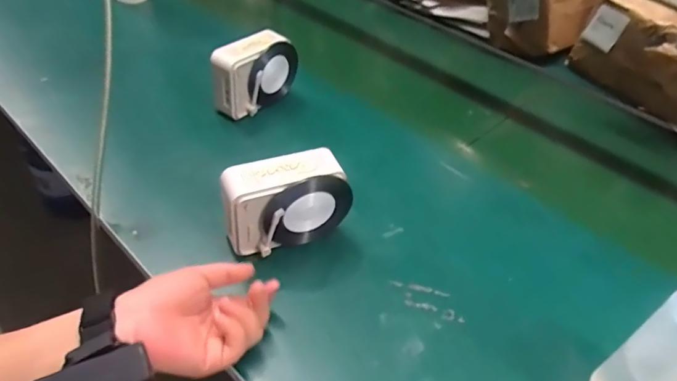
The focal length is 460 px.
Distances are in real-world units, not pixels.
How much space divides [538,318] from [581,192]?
53.7 centimetres

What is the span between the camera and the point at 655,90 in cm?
80.1

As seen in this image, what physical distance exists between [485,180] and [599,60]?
0.45m

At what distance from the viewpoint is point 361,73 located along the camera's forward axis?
1272mm

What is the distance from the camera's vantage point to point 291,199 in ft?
1.52

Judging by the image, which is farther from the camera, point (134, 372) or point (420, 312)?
point (420, 312)

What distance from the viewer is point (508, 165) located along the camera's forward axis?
0.95 metres

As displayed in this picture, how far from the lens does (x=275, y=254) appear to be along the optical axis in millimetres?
508

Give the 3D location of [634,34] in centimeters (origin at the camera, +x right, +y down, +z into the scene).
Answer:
(52.7, -27.7, 81.2)

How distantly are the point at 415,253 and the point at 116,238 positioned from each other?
0.33m

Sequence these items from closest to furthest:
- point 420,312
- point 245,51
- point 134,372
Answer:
point 134,372
point 420,312
point 245,51

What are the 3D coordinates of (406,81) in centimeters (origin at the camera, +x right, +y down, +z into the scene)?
(18.4, -29.9, 124.5)

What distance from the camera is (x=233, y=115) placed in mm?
672

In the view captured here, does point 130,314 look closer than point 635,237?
Yes

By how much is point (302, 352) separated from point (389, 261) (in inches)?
5.71

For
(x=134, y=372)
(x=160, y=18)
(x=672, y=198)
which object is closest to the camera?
(x=134, y=372)

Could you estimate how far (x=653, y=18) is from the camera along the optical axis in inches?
31.07

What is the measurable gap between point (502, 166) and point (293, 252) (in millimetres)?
602

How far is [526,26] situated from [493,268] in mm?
608

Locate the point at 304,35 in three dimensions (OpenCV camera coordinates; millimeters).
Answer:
(-93, -429, 1261)

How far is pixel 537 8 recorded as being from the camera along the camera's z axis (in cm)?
89.7

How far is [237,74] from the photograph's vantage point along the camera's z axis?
2.026ft

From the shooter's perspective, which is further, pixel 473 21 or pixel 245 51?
pixel 473 21
